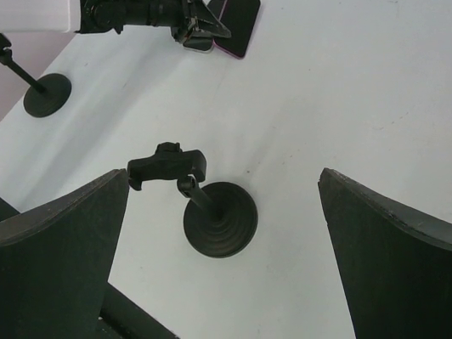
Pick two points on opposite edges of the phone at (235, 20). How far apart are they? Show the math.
True size ≈ 7.1 cm
Opposite edges: (220, 15), (253, 26)
Size in the image = √((253 - 220)² + (26 - 15)²) = 35 px
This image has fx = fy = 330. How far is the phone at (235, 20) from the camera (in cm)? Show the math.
Depth = focal length · true size / size in the image = 330 · 7.1 / 35 = 66.9 cm
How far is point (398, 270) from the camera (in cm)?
8.1
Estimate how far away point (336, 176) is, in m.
0.130
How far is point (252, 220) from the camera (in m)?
0.477
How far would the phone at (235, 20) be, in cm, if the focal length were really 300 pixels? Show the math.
Depth = focal length · true size / size in the image = 300 · 7.1 / 35 = 60.9 cm
